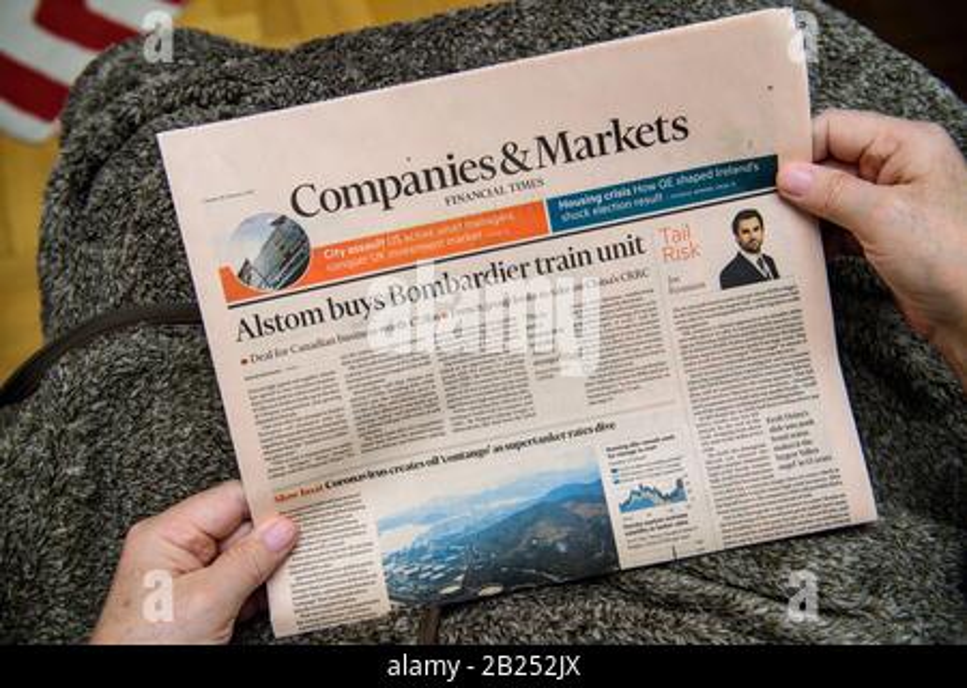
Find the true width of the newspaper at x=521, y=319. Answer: About 38.0 centimeters
